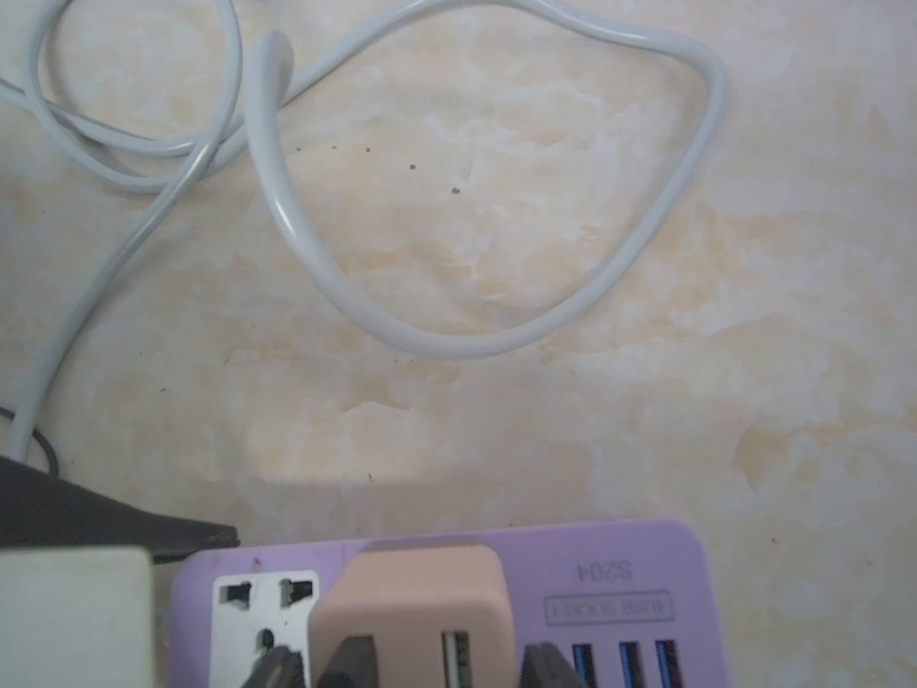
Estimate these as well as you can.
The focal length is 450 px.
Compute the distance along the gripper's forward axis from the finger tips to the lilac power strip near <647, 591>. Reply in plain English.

Measured along the approach axis, the fingertips are short of the lilac power strip near <647, 591> by 2.0 centimetres.

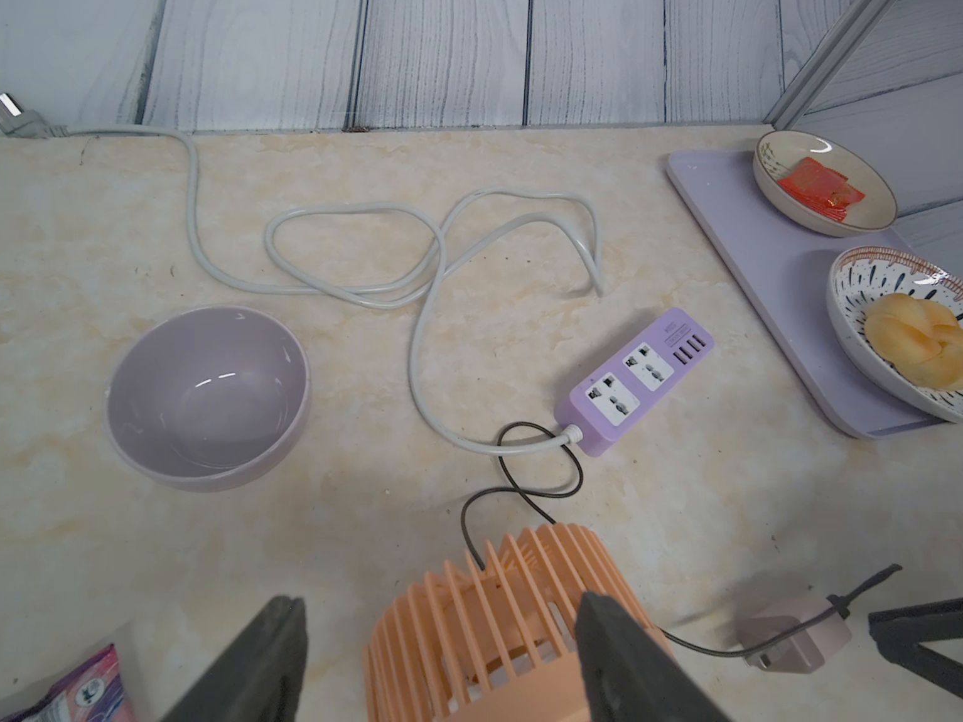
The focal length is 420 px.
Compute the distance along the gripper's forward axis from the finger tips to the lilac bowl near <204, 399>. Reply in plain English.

Measured along the approach axis, the fingertips are short of the lilac bowl near <204, 399> by 19.1 centimetres.

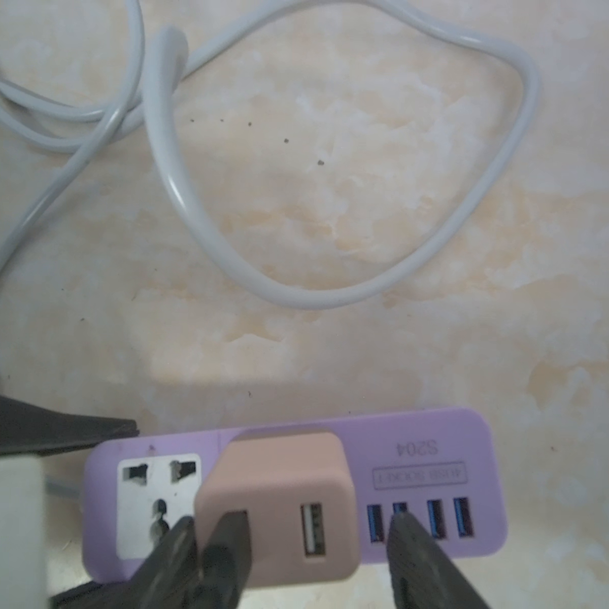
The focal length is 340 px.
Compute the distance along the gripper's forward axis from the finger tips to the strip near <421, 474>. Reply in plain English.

Measured along the approach axis, the fingertips are short of the strip near <421, 474> by 1.9 centimetres.

